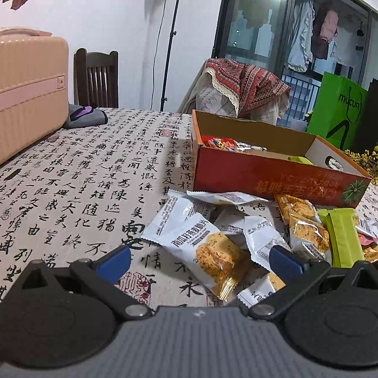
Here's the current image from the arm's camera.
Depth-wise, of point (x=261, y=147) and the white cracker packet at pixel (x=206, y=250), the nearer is the white cracker packet at pixel (x=206, y=250).
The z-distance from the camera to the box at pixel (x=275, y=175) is 29 centimeters.
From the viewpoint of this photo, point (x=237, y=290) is 18 centimeters away.
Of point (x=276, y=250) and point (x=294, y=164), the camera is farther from point (x=294, y=164).
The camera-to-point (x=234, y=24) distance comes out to 160 centimeters.
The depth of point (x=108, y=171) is 33 centimeters.
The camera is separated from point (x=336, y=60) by 215 centimeters.
